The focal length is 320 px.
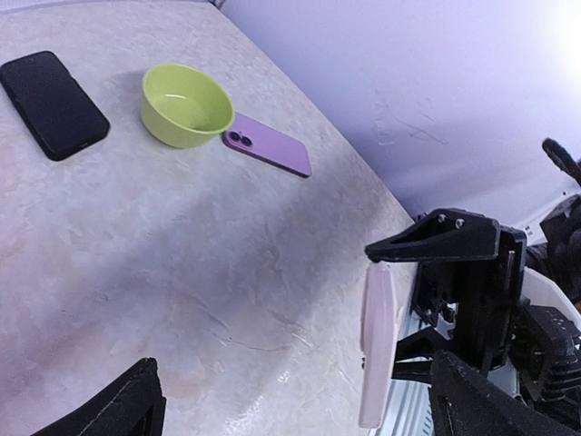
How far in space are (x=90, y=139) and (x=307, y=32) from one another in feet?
1.833

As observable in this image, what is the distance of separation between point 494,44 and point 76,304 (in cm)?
74.9

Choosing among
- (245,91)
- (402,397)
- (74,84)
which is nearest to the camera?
(74,84)

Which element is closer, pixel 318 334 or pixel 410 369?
pixel 410 369

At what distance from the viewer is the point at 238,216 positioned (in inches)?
13.78

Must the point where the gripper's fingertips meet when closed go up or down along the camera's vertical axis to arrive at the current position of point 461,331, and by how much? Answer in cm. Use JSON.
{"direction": "down", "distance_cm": 3.2}

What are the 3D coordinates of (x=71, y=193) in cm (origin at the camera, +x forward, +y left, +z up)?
(23.4, 19.2, 2.2)

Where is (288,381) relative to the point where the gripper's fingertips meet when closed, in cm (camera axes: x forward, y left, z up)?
(18.7, 0.5, -10.5)

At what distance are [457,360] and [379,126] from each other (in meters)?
0.668

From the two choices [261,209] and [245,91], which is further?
[245,91]

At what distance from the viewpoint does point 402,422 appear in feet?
1.115

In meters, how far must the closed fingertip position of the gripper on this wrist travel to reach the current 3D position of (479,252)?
0.129

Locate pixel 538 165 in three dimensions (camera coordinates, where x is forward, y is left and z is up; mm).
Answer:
(561, -551, 117)

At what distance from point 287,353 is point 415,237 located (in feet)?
0.603

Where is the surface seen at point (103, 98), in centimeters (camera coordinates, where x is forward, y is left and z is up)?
(30.3, 21.2, 13.5)

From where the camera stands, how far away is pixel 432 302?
512 millimetres

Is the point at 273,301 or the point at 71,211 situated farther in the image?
the point at 273,301

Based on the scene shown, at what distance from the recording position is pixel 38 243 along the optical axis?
196mm

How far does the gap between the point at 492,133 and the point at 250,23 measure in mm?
616

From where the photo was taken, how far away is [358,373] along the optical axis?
13.44 inches

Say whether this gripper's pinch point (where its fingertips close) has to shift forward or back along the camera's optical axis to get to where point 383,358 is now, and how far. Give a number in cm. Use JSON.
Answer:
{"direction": "forward", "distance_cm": 3.0}

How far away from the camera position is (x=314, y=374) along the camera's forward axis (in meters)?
0.304

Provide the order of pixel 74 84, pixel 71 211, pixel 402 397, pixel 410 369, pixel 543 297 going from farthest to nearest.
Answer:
1. pixel 402 397
2. pixel 74 84
3. pixel 71 211
4. pixel 410 369
5. pixel 543 297

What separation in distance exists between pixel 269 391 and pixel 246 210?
0.647 feet

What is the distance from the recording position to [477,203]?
67.3 centimetres

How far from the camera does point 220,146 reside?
387 millimetres

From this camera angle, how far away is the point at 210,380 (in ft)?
0.776
